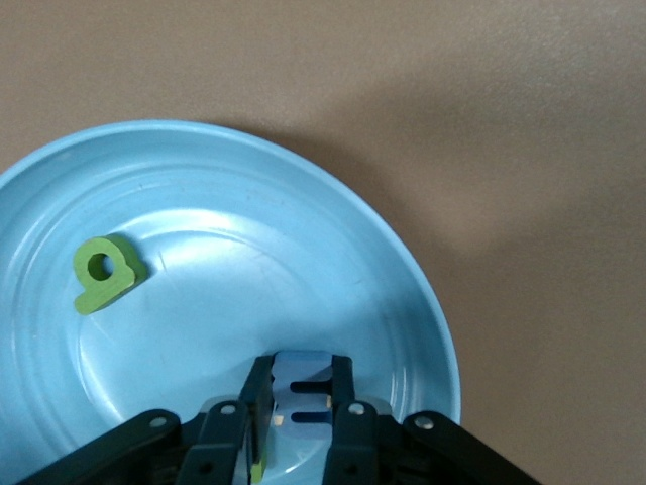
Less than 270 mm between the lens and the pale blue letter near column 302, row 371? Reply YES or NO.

YES.

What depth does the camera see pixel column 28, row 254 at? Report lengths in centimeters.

Around 15 cm.

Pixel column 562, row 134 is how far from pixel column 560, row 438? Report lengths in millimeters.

I'd say 119 mm.

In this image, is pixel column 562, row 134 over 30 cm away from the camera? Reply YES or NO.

NO.

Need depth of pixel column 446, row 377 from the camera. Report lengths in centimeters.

Depth: 13 cm.

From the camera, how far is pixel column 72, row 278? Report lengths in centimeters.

Depth: 16 cm.

